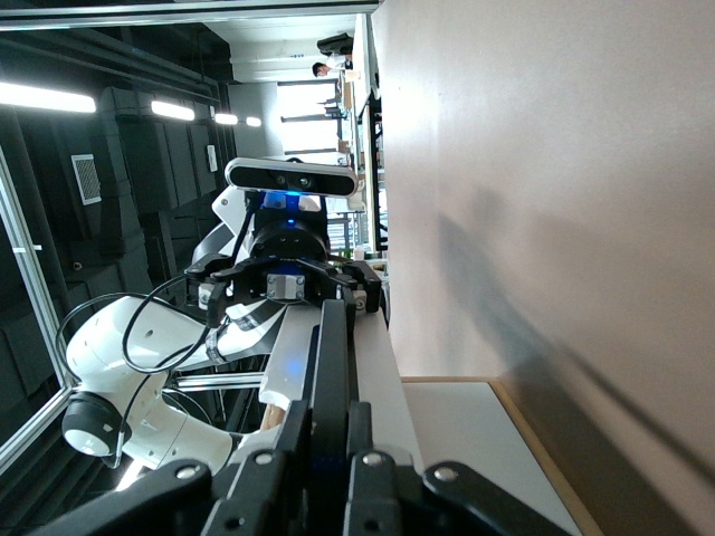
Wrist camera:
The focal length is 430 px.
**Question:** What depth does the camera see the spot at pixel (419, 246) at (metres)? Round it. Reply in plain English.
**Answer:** From the lens, the spot at pixel (419, 246) is about 0.80 metres away.

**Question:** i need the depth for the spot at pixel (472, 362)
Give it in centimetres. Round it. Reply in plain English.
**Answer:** The estimated depth of the spot at pixel (472, 362) from the camera is 50 centimetres.

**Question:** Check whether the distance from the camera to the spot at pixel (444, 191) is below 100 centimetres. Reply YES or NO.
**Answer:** YES

